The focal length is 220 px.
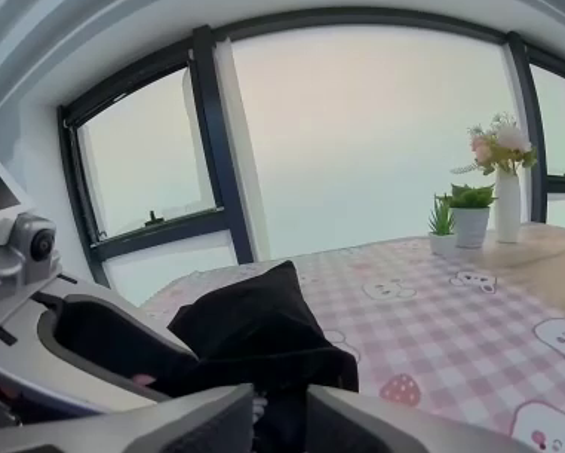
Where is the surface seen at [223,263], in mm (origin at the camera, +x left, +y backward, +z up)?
(289, -1058, -174)

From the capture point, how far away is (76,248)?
996 millimetres

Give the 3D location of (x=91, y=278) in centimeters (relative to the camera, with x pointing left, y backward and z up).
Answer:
(111.6, -104.8, -24.6)

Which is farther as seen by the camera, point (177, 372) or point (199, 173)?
point (199, 173)

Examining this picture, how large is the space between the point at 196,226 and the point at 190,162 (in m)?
0.31

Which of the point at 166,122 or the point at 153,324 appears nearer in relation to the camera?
the point at 153,324

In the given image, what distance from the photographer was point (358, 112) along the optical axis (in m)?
0.98

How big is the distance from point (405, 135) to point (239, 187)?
2.623 ft

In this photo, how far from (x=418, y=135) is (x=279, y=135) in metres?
0.65

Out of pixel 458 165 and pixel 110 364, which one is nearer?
pixel 110 364

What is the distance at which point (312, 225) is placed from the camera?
1060mm

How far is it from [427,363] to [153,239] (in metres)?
1.19

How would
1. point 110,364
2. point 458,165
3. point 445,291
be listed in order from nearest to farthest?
1. point 110,364
2. point 445,291
3. point 458,165

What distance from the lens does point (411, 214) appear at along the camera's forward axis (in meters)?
1.02

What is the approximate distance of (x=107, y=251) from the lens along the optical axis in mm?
1079

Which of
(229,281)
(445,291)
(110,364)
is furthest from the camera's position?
(229,281)

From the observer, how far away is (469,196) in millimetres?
453

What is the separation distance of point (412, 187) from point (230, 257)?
93.3 centimetres

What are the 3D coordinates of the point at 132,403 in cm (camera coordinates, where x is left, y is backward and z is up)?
(6.3, -6.3, -6.8)

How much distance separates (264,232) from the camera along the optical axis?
1081mm

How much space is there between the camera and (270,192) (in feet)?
3.47

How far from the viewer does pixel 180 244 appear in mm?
1055

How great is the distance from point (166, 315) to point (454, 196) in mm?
725
